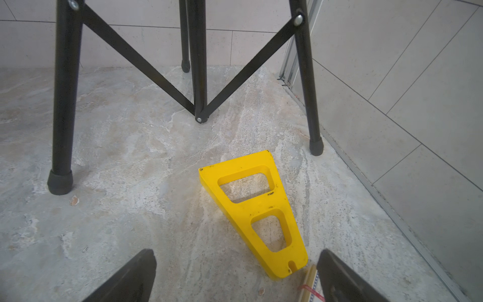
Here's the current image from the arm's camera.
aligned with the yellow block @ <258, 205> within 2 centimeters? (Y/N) N
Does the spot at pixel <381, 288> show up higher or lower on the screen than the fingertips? lower
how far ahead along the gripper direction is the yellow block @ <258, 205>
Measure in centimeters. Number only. 7.9
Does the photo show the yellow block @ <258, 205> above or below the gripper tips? above
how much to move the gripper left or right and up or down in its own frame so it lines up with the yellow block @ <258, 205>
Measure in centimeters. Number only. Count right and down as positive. 2.4, 3.3
